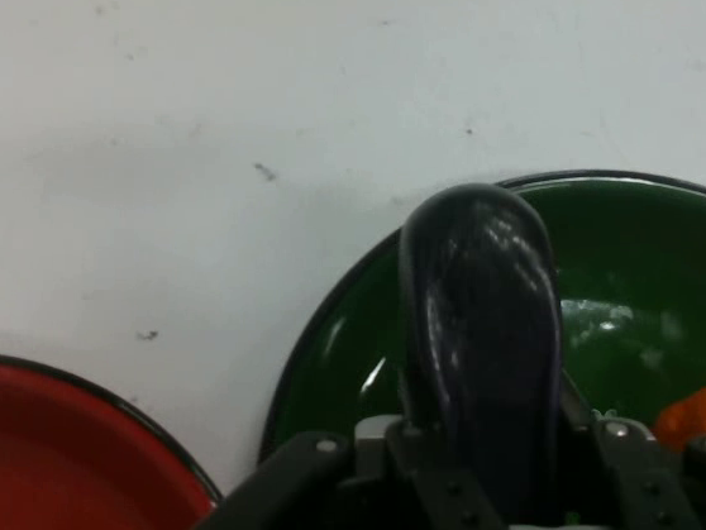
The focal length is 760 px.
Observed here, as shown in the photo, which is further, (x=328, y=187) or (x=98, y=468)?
(x=328, y=187)

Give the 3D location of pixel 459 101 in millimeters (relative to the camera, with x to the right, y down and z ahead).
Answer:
(45, -68, 319)

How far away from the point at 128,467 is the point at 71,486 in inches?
1.26

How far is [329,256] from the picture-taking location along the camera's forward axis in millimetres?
301

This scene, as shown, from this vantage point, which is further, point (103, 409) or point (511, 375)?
point (103, 409)

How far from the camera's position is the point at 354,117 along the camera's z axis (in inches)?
12.58

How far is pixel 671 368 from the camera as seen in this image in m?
0.276

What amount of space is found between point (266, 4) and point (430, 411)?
0.243 m

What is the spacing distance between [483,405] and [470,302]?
0.021 meters

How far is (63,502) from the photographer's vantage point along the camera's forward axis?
0.270 m

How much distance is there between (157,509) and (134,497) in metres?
0.011

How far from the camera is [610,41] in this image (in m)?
0.325

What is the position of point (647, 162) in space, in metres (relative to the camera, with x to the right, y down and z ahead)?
(0.117, -0.041, 0.307)

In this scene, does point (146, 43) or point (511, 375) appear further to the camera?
point (146, 43)

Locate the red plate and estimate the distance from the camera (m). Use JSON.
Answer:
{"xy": [53, 473], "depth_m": 0.271}

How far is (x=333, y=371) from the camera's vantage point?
0.262 metres

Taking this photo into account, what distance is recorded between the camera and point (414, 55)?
1.073 feet

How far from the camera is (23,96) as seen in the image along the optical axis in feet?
1.082
